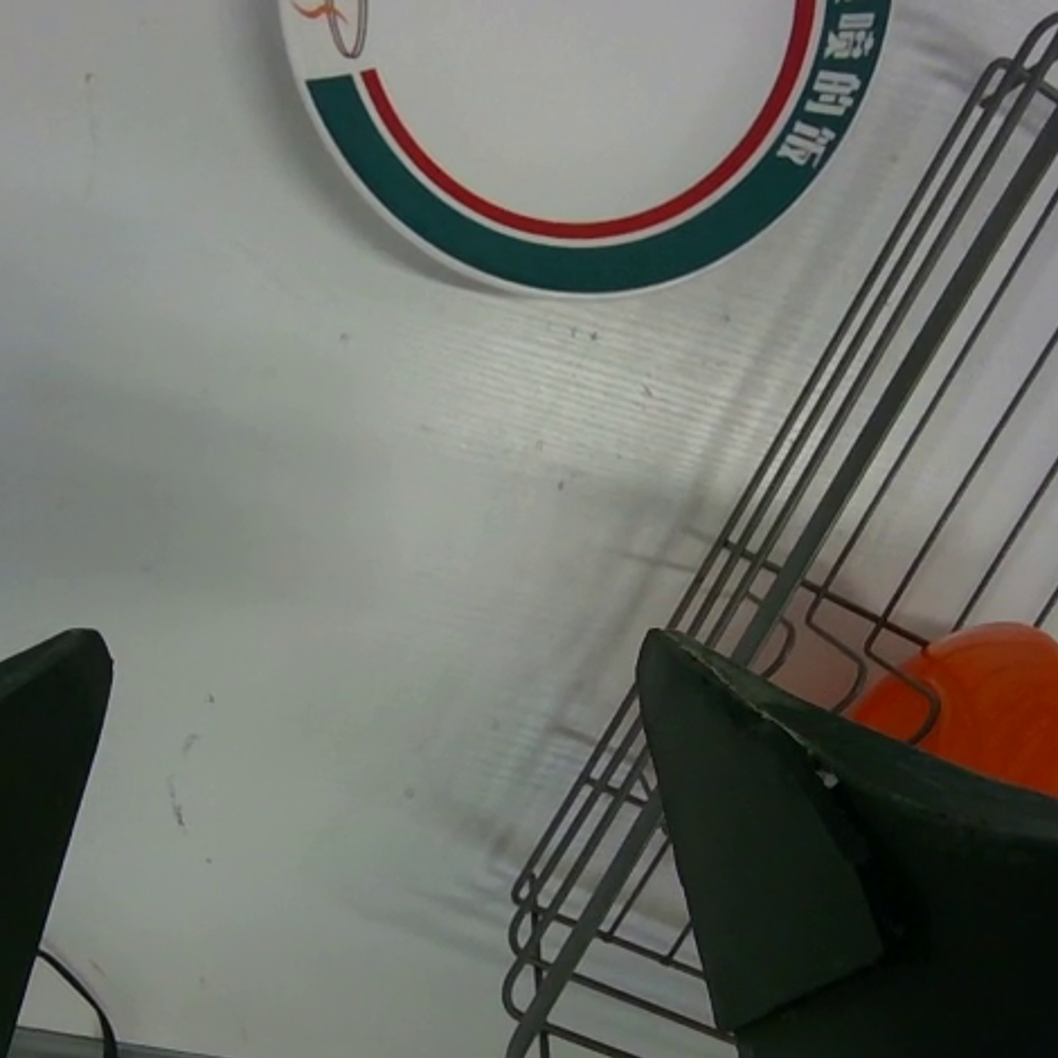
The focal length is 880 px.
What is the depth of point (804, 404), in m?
0.34
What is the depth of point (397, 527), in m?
0.34
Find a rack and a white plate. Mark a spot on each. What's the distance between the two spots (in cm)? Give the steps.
Rack: pixel (928, 496), depth ≈ 35.1 cm
White plate: pixel (588, 147), depth ≈ 30.4 cm
Gap in the image plane ≈ 18.9 cm
Depth gap = 35.1 − 30.4 = 4.7 cm
Distance = √(gap in the image plane² + depth gap²) = √(18.9² + 4.7²) = 19.5 cm
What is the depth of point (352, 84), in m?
0.28
